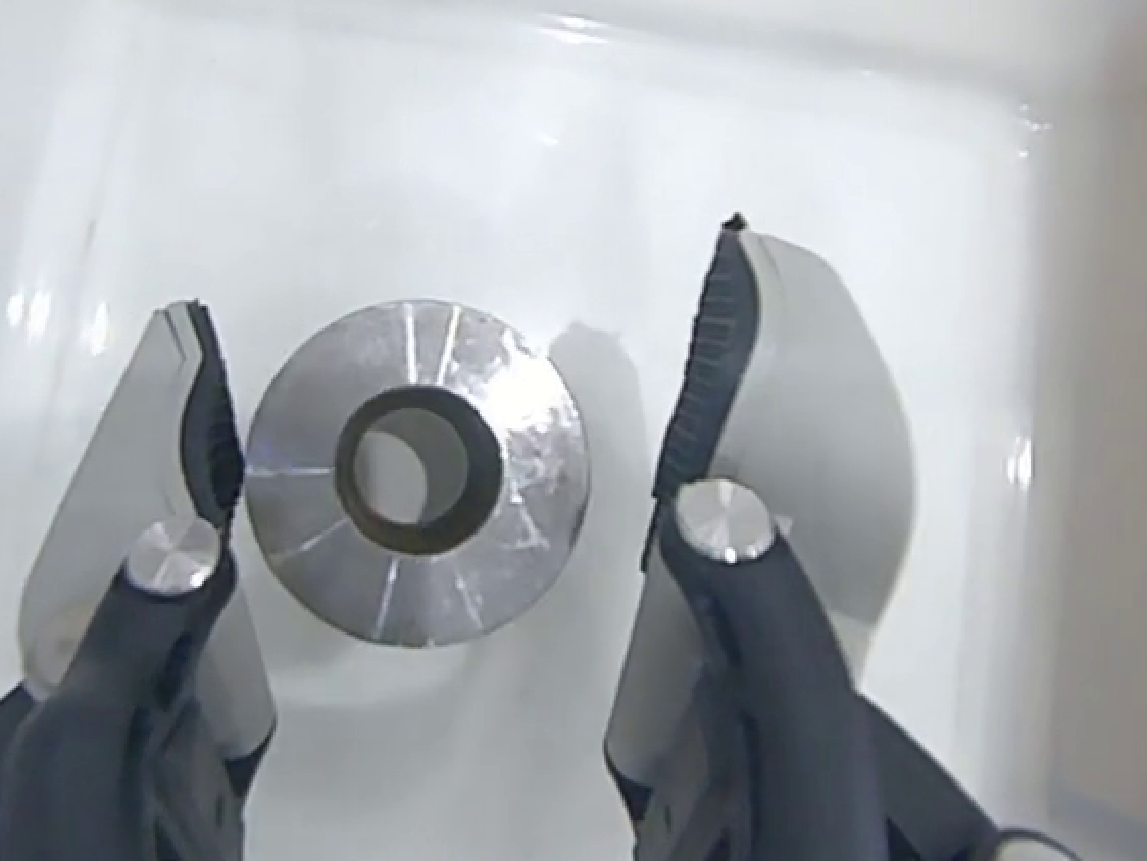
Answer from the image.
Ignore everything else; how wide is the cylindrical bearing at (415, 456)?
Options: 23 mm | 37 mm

37 mm

